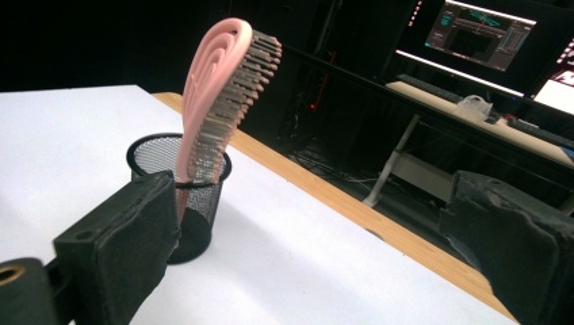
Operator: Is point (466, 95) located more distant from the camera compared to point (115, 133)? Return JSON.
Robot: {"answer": true}
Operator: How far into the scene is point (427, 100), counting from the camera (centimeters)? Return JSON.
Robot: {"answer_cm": 118.5}
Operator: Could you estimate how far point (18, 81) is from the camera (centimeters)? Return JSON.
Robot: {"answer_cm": 98.3}
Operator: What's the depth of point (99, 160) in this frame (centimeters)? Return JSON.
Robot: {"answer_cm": 37.5}
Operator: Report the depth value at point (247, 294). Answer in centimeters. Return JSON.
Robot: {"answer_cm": 27.9}
